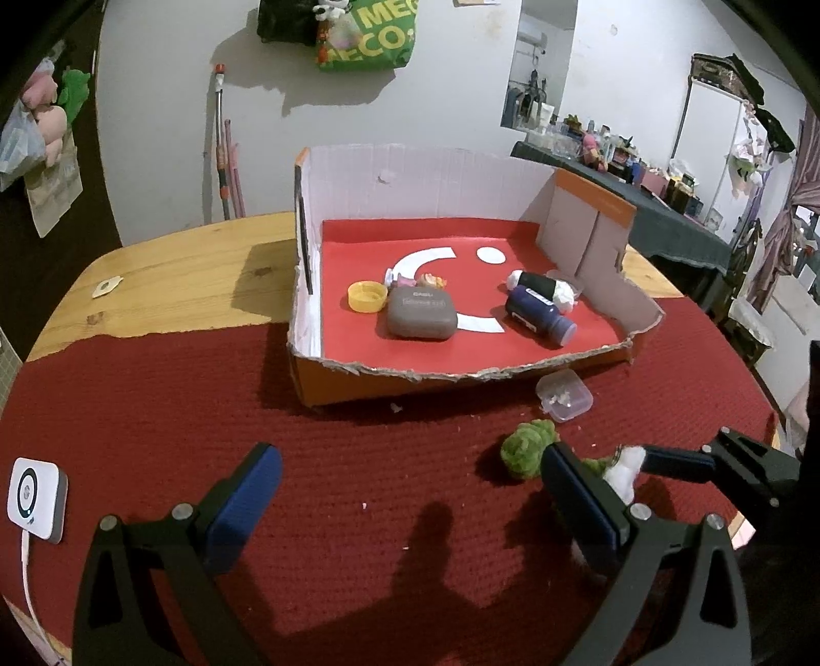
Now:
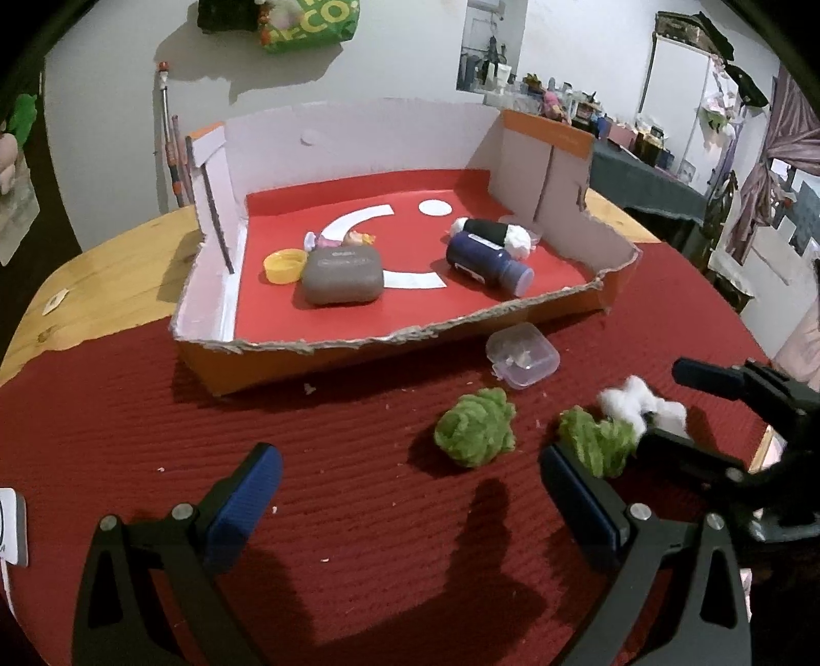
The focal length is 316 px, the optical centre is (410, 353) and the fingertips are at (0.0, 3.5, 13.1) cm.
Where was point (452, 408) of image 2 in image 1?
[513, 432]
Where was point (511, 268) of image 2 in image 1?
[559, 323]
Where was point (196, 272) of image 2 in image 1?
[299, 294]
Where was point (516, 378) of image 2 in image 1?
[558, 413]
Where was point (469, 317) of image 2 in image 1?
[535, 365]
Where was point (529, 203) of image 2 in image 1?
[572, 259]
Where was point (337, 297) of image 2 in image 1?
[419, 333]
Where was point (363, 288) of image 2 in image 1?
[441, 327]
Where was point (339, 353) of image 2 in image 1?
[437, 383]
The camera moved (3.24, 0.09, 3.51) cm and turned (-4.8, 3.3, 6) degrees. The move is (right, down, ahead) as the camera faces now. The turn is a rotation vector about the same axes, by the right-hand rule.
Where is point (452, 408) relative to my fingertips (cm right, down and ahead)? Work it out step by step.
In image 1: (513, 432)
Lens distortion: too large to triangulate
Depth by eye ≈ 12.9 cm
Right of the camera = (x − centre x) × depth ÷ focal length = (452 − 410) × 12.9 ÷ 316 = 1.7 cm
Down from the camera = (y − centre y) × depth ÷ focal length = (408 − 353) × 12.9 ÷ 316 = 2.2 cm
Offset = (right, down, depth) − fingertips = (1.7, 2.2, 12.9) − (0.0, 3.5, 13.1) = (1.7, -1.3, -0.2) cm
Between the fingers? maybe
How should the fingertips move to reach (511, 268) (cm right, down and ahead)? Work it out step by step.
In image 1: (559, 323)
Lens distortion: too large to triangulate
Depth by eye ≈ 18.5 cm
Right of the camera ≈ 6.3 cm
Down from the camera ≈ -5.3 cm
Offset = (right, down, depth) − fingertips = (6.3, -5.3, 18.5) − (0.0, 3.5, 13.1) = (6.3, -8.8, 5.4) cm
Between the fingers? no
